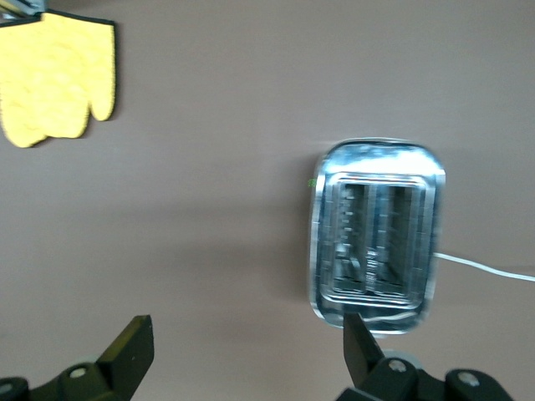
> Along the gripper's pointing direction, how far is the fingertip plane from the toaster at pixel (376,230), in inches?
10.0 inches
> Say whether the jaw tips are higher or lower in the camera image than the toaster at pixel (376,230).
lower
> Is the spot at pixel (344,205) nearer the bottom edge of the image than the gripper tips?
no
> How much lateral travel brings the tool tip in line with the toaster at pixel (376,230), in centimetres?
15.2 centimetres to the right
